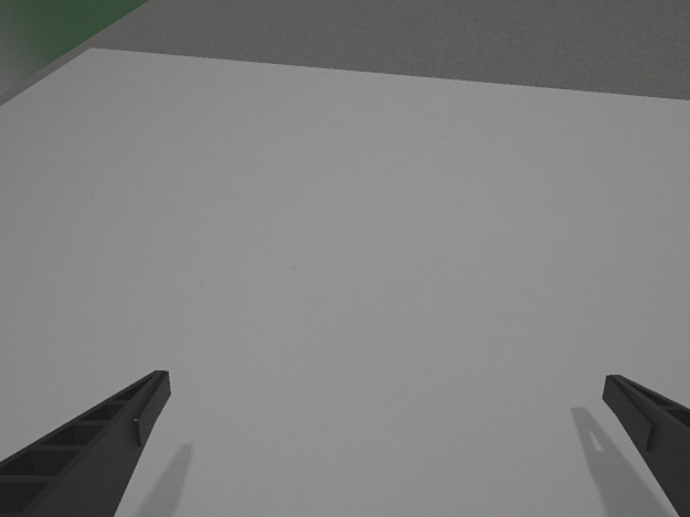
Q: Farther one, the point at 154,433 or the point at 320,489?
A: The point at 154,433
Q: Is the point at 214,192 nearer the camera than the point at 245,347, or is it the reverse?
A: The point at 245,347
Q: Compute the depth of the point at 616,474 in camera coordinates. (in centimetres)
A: ~12.7 cm
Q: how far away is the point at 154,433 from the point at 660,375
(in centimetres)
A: ~15.4 cm
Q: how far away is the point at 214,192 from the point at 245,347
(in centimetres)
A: ~10.9 cm
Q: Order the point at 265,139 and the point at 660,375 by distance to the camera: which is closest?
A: The point at 660,375
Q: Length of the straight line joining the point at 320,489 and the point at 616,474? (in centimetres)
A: ~7.5 cm
